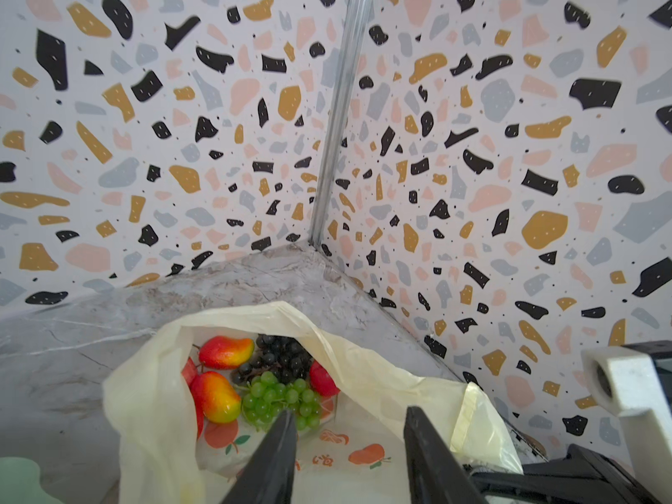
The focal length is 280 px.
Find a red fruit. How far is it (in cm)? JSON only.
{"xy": [224, 352], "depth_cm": 45.1}
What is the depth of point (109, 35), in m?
0.375
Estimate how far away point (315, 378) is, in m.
0.445
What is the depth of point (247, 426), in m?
0.405
